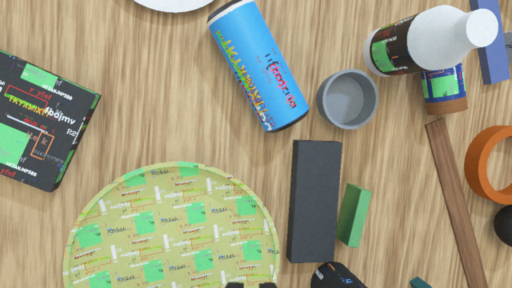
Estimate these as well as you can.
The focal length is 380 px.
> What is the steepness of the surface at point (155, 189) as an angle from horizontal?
~20°
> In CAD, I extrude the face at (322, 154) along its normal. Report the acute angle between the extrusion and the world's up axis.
~0°
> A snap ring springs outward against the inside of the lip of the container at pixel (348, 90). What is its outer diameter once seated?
~6cm
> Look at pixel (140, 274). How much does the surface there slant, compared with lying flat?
~0°
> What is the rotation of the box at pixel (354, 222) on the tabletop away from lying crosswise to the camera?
~77°
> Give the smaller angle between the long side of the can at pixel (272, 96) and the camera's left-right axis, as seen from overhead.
~61°
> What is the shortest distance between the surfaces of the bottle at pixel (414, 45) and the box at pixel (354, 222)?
~13cm
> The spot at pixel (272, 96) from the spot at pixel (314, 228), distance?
~16cm
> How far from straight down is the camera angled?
~13°
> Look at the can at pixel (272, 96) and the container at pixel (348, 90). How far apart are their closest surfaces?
~2cm
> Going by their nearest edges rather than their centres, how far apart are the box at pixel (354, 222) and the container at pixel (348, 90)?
~7cm
